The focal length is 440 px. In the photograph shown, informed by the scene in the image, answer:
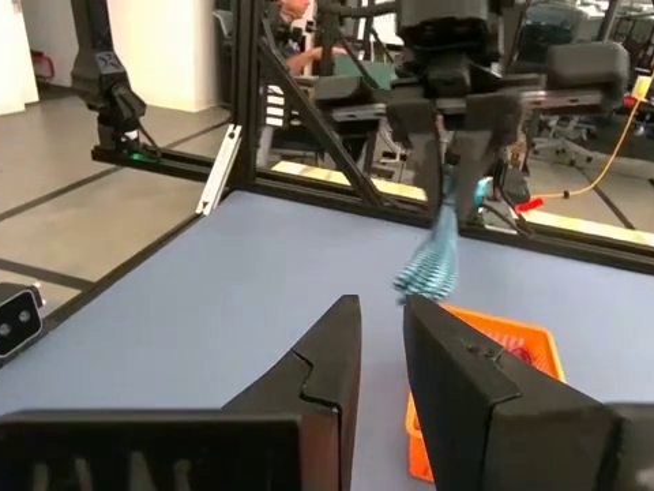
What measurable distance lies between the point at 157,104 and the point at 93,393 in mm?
4260

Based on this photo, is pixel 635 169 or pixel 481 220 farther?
pixel 635 169

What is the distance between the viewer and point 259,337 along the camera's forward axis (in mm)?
416

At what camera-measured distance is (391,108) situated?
269 millimetres

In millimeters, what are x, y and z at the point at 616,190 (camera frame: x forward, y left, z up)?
(3547, -2416, 461)

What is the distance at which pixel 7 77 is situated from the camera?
3.804 metres

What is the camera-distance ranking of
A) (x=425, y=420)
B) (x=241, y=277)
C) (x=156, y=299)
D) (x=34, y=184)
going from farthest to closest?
(x=34, y=184)
(x=241, y=277)
(x=156, y=299)
(x=425, y=420)

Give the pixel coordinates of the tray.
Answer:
(514, 347)

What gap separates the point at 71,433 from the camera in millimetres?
35

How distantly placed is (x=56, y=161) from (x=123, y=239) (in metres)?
1.245

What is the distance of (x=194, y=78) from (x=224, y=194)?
370.8cm

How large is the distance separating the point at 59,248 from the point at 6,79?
2676 mm

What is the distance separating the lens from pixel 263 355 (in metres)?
0.396

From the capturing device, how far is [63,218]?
7.540 feet

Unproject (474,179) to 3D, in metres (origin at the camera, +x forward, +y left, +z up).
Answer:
(0.250, -0.085, 0.038)

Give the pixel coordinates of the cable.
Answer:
[433,266]

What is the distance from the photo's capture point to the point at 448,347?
76 millimetres

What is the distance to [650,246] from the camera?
2.146 ft

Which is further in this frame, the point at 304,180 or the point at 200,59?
the point at 200,59
